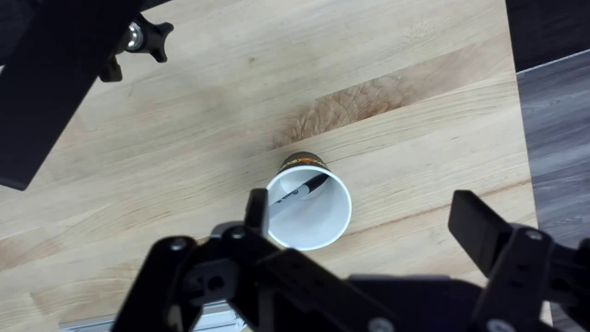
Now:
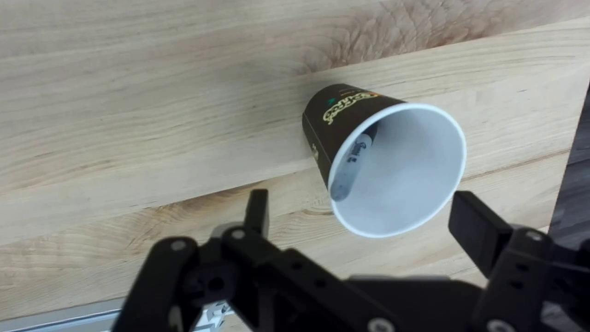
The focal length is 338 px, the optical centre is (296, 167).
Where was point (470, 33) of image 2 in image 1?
[390, 105]
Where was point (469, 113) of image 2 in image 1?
[410, 160]
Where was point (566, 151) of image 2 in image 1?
[526, 182]
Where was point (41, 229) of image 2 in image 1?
[136, 254]
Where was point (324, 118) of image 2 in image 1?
hidden
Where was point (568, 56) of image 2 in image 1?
[488, 107]
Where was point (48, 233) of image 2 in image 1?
[140, 256]
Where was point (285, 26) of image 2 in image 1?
[256, 123]
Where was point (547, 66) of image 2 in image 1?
[471, 117]
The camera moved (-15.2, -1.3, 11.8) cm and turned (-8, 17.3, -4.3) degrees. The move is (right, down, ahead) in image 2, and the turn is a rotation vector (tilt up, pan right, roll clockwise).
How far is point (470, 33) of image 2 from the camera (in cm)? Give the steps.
Match in image 1: (390, 105)
Lens distortion: small
With the camera's turn undone = (390, 105) rotated by (8, -17.3, 4.3) degrees = (293, 61)
Disparity in x = 293 - 470 = -177 px
Pixels from centre = 293 - 296 = -3 px
Depth = (focal length · move right - pixels from centre · move ahead) / disparity = (338 · (-15.2) - (-3) · 11.8) / (-177) = (-5137.6 - (-35.4)) / (-177) = -5102.2 / (-177) = 28.8 cm
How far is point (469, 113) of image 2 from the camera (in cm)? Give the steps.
Match in image 1: (410, 160)
Lens distortion: small
With the camera's turn undone = (410, 160) rotated by (8, -17.3, 4.3) degrees = (306, 118)
Disparity in x = 306 - 469 = -163 px
Pixels from centre = 306 - 296 = 10 px
Depth = (focal length · move right - pixels from centre · move ahead) / disparity = (338 · (-15.2) - 10 · 11.8) / (-163) = (-5137.6 - 118) / (-163) = -5255.6 / (-163) = 32.2 cm
